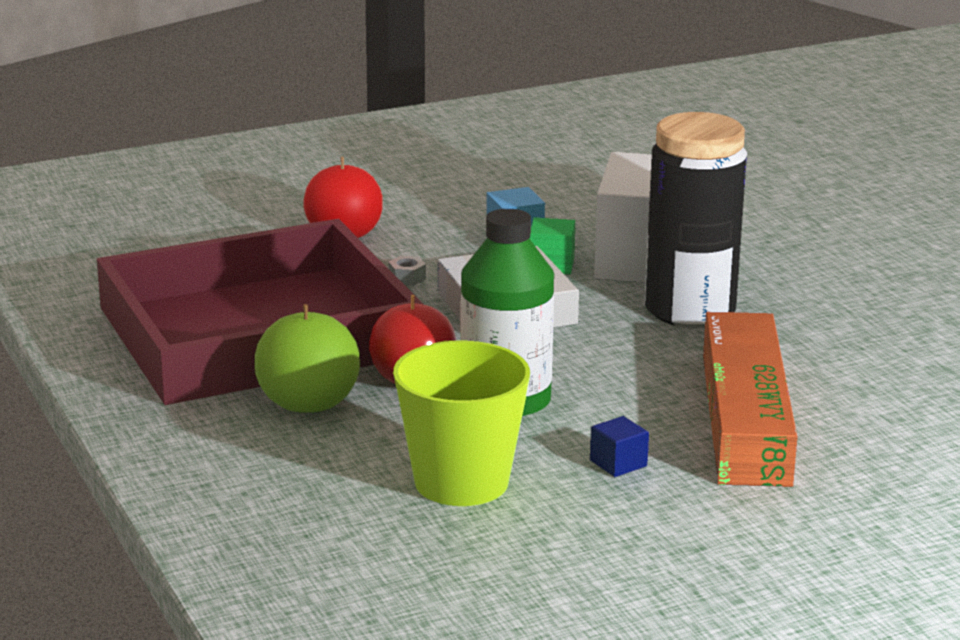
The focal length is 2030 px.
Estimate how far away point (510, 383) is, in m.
1.290
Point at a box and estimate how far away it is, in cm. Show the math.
Position in the image: (748, 400)
Edge pixels: (709, 404), (788, 394)
Size in the image = √((788 − 709)² + (404 − 394)²) = 80 px
Actual size ≈ 5.2 cm
Distance from the camera = focal length × actual size / size in the image = 2030 × 5.2 / 80 = 131.9 cm
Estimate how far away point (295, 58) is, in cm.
475.1
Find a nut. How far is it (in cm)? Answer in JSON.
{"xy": [408, 269], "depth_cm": 156.5}
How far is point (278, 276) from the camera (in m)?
1.574
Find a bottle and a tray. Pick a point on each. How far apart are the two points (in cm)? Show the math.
Bottle: at (512, 299), depth ≈ 134.0 cm
Tray: at (238, 301), depth ≈ 153.5 cm
Gap across the image ≈ 20.5 cm
Depth gap = 153.5 − 134.0 = 19.5 cm
Total distance = √(gap across the image² + depth gap²) = √(20.5² + 19.5²) = 28.3 cm
